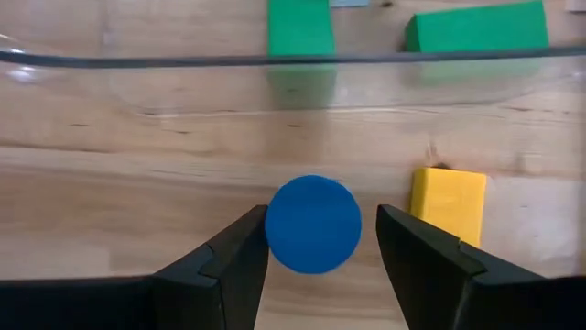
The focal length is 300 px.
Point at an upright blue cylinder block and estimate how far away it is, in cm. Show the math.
Location: (313, 225)
Edge pixels: (313, 175), (313, 273)
Apparent size = 273 - 175 = 98 px
Physical size ≈ 3.0 cm
Distance = focal length × physical size / apparent size = 300 × 3.0 / 98 = 9.2 cm
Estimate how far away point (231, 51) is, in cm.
15.7
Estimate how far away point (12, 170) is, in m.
0.155
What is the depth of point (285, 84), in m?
0.157
